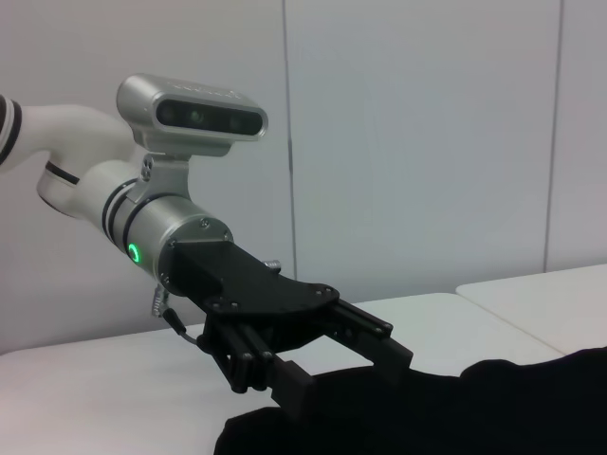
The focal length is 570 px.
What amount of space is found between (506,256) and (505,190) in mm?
107

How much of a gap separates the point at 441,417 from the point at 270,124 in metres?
0.448

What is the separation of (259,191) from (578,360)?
0.442 meters

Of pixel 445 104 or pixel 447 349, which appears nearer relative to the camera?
pixel 447 349

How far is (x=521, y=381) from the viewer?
0.543 meters

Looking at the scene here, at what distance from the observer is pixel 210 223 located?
16.10 inches

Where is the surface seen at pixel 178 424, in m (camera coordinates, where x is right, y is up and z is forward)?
(-0.115, -0.172, 0.512)

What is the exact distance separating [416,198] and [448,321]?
206 mm

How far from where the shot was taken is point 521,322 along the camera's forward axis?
0.705 meters

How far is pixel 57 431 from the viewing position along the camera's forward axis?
507 mm

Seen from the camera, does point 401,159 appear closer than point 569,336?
No

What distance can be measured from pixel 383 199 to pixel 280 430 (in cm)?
43.4

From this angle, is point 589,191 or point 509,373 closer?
point 509,373

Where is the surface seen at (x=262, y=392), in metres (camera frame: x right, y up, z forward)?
(-0.046, -0.160, 0.564)

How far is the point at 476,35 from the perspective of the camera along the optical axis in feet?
2.632

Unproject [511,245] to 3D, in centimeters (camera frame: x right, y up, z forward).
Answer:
(31.5, -2.5, 90.0)

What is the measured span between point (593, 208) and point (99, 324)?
76.0cm

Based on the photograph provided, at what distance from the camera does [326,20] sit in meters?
0.755

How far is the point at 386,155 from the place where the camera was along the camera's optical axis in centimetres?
82.1

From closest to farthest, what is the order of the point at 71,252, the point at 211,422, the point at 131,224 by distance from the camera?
the point at 131,224 < the point at 211,422 < the point at 71,252

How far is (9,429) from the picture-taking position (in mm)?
511

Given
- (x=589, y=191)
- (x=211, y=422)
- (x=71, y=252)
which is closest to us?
(x=211, y=422)

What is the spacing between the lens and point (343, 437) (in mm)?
473
